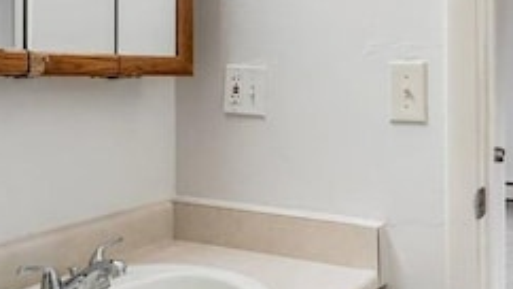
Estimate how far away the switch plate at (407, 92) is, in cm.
130.0
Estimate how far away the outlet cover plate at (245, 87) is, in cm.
147.2
